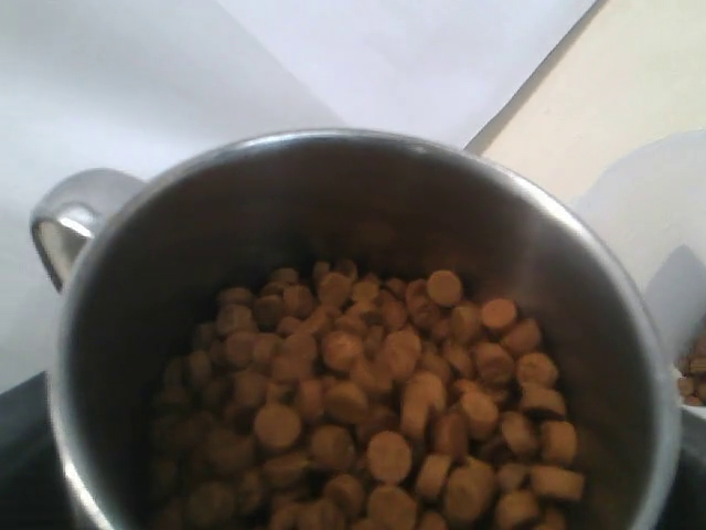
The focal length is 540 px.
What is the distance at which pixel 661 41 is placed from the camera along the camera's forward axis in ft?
1.340

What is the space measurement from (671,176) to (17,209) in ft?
1.345

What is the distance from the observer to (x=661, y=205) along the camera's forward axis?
0.168 meters

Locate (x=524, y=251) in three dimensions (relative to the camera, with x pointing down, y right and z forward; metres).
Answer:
(0.002, 0.031, 0.096)

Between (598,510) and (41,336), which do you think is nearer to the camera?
(598,510)

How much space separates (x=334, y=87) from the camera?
0.421 meters

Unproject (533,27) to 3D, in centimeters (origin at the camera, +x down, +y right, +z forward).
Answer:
(-17.8, 15.3, 45.8)

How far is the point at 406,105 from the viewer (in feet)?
1.476

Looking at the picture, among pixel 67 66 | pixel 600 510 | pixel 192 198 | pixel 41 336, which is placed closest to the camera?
pixel 600 510

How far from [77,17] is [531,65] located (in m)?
0.353

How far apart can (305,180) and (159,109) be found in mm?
328

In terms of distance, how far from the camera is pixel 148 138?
39.8 cm

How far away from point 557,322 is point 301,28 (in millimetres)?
348

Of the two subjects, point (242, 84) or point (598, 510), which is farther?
point (242, 84)

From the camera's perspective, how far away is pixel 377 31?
411 mm

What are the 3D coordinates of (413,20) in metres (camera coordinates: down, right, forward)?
(-0.168, 0.047, 0.417)

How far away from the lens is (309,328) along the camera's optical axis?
4.04 inches

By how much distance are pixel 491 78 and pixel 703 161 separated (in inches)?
12.72

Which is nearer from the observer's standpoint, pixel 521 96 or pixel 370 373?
pixel 370 373

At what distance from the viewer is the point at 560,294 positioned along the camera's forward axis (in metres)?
0.092

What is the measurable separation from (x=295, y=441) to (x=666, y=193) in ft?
0.487

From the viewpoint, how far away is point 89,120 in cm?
38.1

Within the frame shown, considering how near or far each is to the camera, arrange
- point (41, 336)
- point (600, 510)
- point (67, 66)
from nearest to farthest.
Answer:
1. point (600, 510)
2. point (67, 66)
3. point (41, 336)
